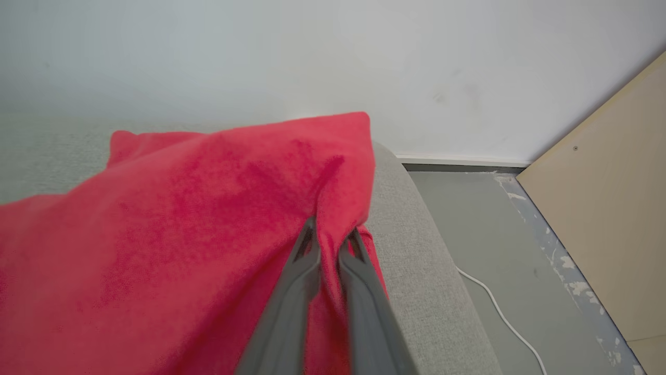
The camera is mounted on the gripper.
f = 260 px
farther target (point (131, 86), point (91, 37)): Point (131, 86).
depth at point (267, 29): 40.5 cm.
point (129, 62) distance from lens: 39.9 cm.
